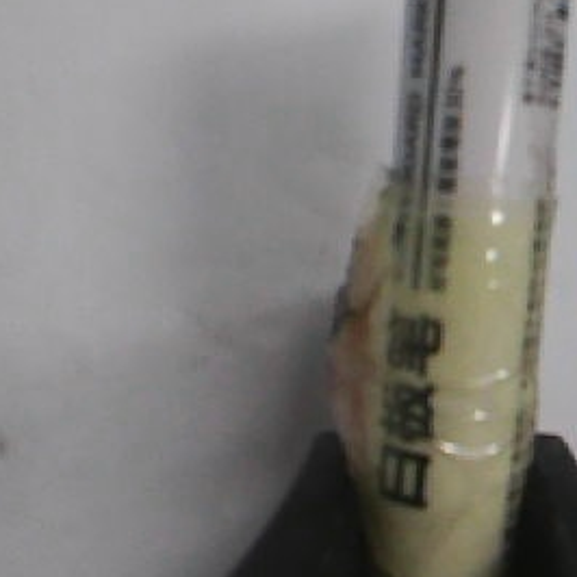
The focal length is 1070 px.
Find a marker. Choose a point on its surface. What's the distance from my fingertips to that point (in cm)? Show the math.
Where the fingertips would meet: pixel (437, 512), depth ≈ 11.6 cm
Marker: pixel (471, 163), depth ≈ 9.1 cm
Ahead = object depth - fingertip depth = 9.1 - 11.6 = -2.5 cm
Right of the fingertips ≈ 0.3 cm
Down from the fingertips ≈ -3.7 cm
Distance = sqrt(ahead^2 + right^2 + down^2) = sqrt((-2.5)^2 + 0.3^2 + (-3.7)^2) = 4.5 cm
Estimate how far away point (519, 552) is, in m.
0.094
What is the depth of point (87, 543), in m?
0.143
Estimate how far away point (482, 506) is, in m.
0.094
